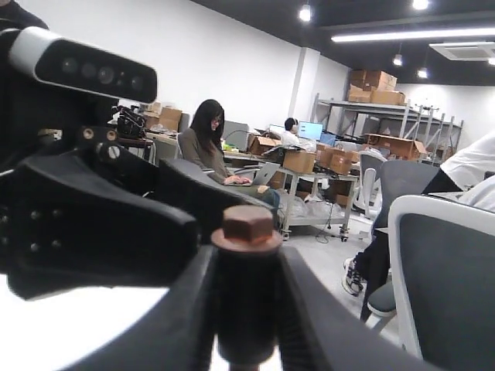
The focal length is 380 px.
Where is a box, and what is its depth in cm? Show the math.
Pixel: (299, 161)
Edges: (284, 158), (313, 164)
Apparent size = sqrt((313 - 284)^2 + (164 - 158)^2) = 30 px
True size: about 29.7 cm
Depth = focal length * true size / apparent size = 380 * 29.7 / 30 = 376.2 cm
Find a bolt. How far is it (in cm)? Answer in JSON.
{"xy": [114, 152], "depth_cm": 19.5}
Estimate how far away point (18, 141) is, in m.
0.178
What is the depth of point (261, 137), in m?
3.929
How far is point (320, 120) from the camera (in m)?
6.720
